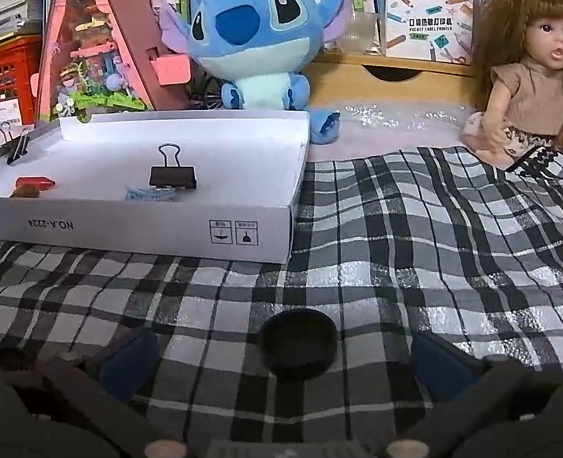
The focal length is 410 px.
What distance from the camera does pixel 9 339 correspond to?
16.7cm

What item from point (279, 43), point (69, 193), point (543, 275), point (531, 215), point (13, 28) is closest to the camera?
point (543, 275)

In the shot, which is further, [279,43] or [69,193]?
[279,43]

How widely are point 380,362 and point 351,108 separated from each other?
1.286ft

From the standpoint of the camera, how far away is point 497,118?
38.8cm

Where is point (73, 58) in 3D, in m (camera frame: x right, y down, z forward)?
(-0.250, -0.204, 0.423)

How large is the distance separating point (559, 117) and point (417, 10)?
0.717 feet

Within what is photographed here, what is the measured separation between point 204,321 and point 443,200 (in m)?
0.192

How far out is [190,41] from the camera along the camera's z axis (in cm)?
42.2

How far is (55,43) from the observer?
1.294 ft

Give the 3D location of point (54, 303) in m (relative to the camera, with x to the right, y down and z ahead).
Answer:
(-0.116, 0.038, 0.187)

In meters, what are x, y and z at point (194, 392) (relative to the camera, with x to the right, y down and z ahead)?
(-0.035, 0.065, 0.154)

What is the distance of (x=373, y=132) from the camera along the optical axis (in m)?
0.453

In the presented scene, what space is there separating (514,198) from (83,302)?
30.8 cm

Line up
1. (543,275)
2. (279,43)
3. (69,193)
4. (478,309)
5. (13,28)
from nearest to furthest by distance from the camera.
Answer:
(478,309), (543,275), (69,193), (279,43), (13,28)

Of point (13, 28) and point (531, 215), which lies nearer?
point (531, 215)

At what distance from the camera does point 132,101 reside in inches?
17.00

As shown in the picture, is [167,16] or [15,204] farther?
[167,16]

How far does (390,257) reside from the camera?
0.741 ft

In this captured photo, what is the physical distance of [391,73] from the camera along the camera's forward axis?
0.488m

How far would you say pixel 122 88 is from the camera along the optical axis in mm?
430

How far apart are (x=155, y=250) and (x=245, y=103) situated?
0.246 metres

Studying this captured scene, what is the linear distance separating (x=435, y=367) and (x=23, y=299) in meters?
0.199
